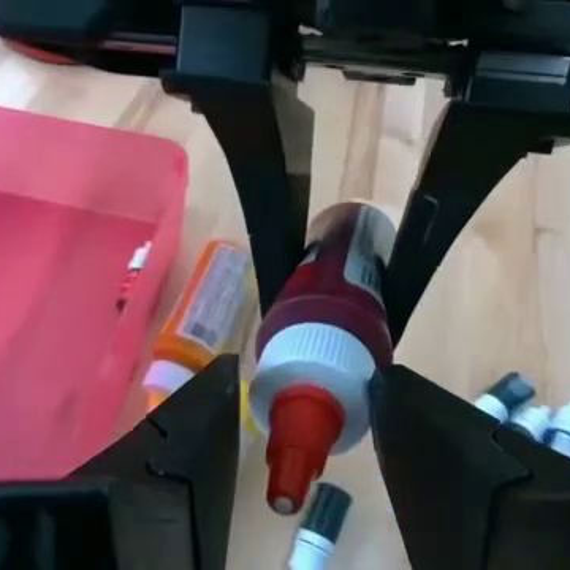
<question>If a torch held at the camera lights two identical objects, which ends up lit more strongly, the white cap located at (311,357) or the orange bottle located at (205,309)?
A: the orange bottle
B: the white cap</question>
<answer>B</answer>
<question>If the camera's far clipping plane were pulled steadily inward, which of the white cap located at (311,357) or the orange bottle located at (205,309) would get clipped first?
A: the white cap
B: the orange bottle</question>
<answer>B</answer>
<question>If this image were spun half a turn, would the gripper appear left of the orange bottle located at (205,309)?
A: yes
B: no</question>
<answer>A</answer>
<question>If the arm must approach the white cap located at (311,357) from the side without crossing over the orange bottle located at (205,309) in the image, should it come from the right or left?
A: right
B: left</question>
<answer>A</answer>
